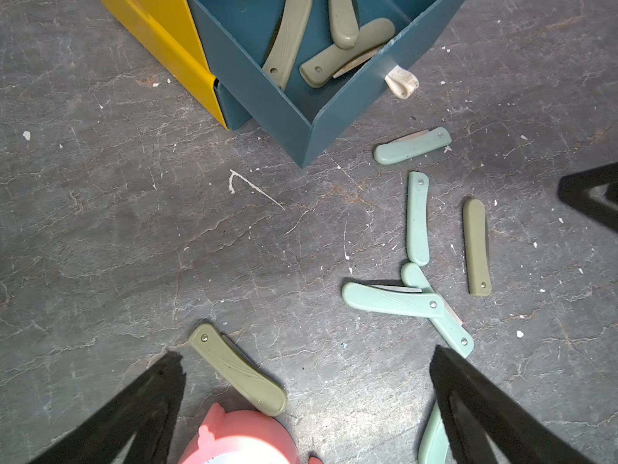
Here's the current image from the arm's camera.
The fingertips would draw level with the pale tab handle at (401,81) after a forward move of 5.9 inches.
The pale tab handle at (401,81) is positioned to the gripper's right.
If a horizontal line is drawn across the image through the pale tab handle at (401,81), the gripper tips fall below it.
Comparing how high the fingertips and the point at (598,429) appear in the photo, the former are higher.
